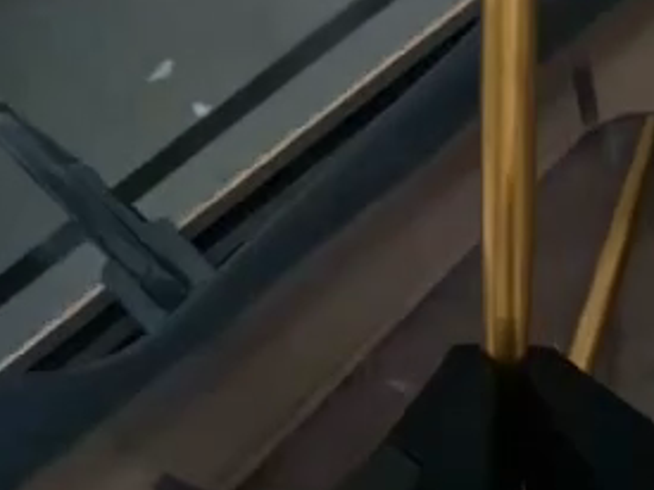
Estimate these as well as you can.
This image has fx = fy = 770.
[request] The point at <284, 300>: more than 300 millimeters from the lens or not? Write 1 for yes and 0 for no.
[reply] 0
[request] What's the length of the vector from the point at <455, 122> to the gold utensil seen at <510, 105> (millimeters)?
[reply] Roughly 129 millimeters
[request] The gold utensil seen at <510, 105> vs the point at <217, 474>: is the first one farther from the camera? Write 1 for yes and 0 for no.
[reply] 0
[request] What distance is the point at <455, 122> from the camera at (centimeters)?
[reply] Roughly 22.1 centimeters
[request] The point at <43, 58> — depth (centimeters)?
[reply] Roughly 175.9 centimeters
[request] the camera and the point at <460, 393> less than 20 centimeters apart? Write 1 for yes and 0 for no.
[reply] 1
